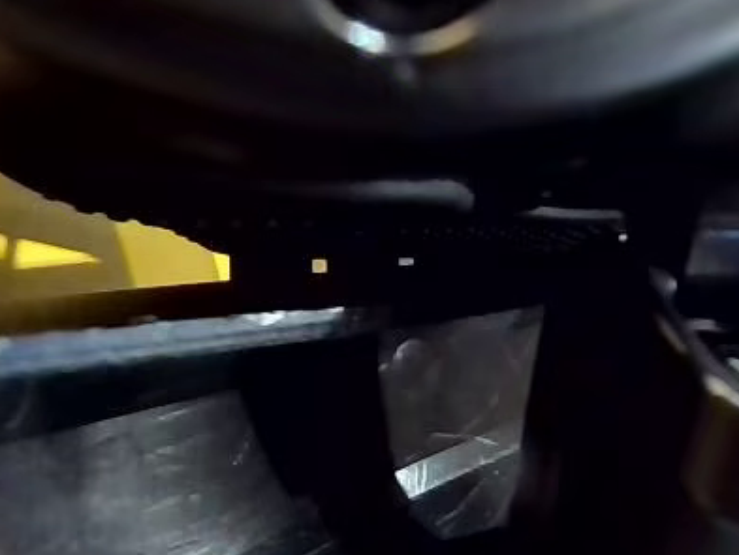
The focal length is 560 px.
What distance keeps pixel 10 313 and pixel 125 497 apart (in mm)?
26

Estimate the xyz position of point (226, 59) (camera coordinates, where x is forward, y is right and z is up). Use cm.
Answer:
(4.9, -1.1, 1.7)

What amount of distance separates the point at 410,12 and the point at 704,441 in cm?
4.2

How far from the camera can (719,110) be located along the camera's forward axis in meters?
0.047

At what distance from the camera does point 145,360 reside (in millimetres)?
63

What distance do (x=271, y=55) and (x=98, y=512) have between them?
56 millimetres

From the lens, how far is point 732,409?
0.042 meters

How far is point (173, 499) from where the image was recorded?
0.071m

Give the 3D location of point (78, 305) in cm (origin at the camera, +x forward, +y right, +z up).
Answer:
(6.7, -3.3, -0.4)

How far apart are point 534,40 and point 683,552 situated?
0.046 m

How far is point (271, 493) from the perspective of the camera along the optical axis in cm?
7.8

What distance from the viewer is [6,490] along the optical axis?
0.204ft

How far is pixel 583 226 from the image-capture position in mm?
62

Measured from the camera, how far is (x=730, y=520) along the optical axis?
1.69 inches

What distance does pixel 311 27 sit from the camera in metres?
0.048

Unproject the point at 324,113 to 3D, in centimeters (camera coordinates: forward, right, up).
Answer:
(5.1, -0.4, 1.4)
